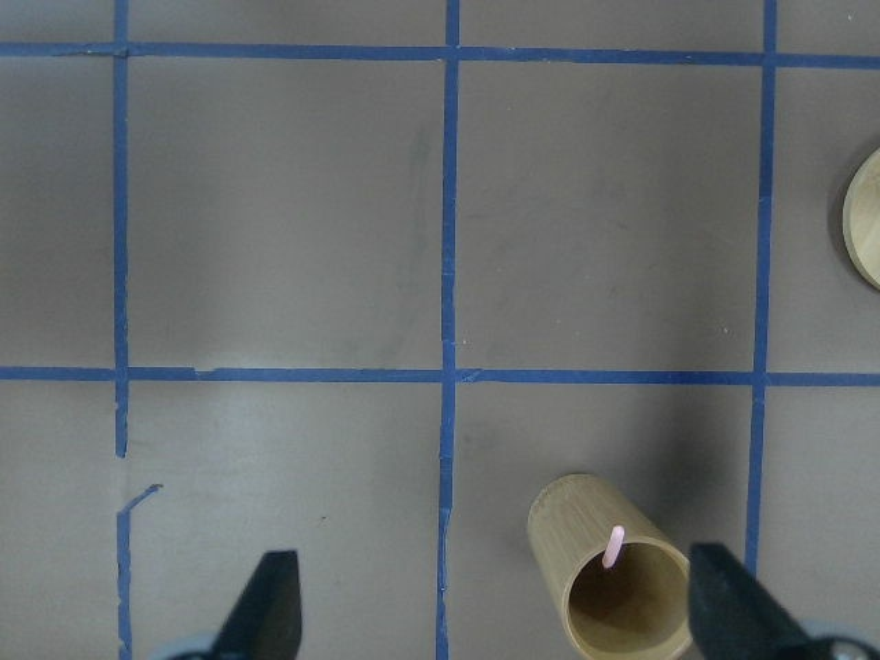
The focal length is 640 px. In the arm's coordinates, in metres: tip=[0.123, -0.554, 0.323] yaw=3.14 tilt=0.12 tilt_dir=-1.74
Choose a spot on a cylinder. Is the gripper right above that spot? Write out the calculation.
Cylinder: at (624, 611)
Where the gripper would land: (452, 409)
Offset right in the picture ≈ 0.111 m
Offset up in the picture ≈ -0.132 m
Picture right, in the arm's axes = (cos(yaw), sin(yaw)) = (cos(3.14), sin(3.14)) = (-1.000, 0.002)
Picture up, in the arm's axes = (-sin(yaw), cos(yaw)) = (-0.002, -1.000)
Move = offset right · picture right + offset up · picture up = 0.111 · (-1.000, 0.002) + (-0.132) · (-0.002, -1.000) = (-0.111, 0.132) m
New position = tip + move = (0.123, -0.554) + (-0.111, 0.132) = (0.012, -0.422) m
Length of the move = √((-0.111)² + 0.132²) = 0.172 m
Lined up (within 0.02 m)? 0.172 ≥ 0.02, so no
